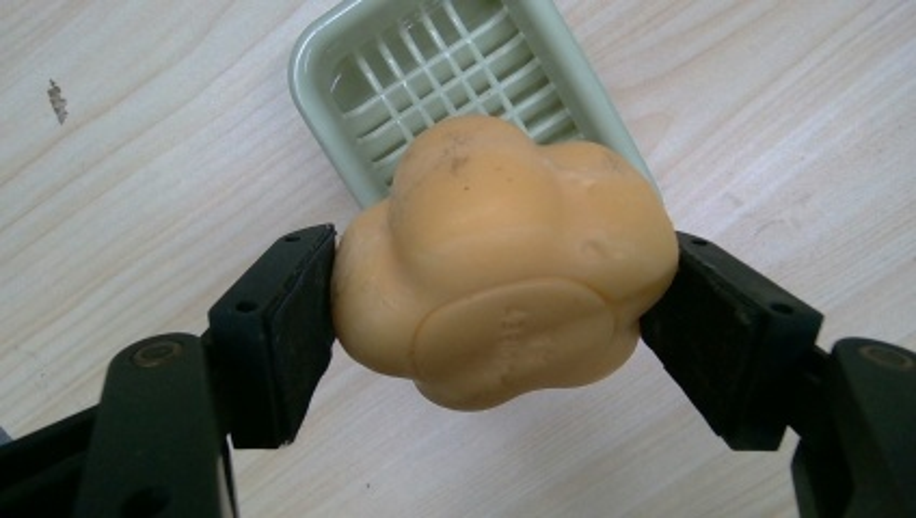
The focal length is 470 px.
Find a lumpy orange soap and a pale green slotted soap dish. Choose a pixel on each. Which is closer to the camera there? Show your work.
Lumpy orange soap: pixel (506, 264), depth: about 7.3 cm
Pale green slotted soap dish: pixel (402, 63), depth: about 16.3 cm
Comparison: 7.3 < 16.3
Answer: lumpy orange soap
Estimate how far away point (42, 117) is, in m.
0.182
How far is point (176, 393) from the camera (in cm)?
6.0
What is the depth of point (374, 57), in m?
0.161
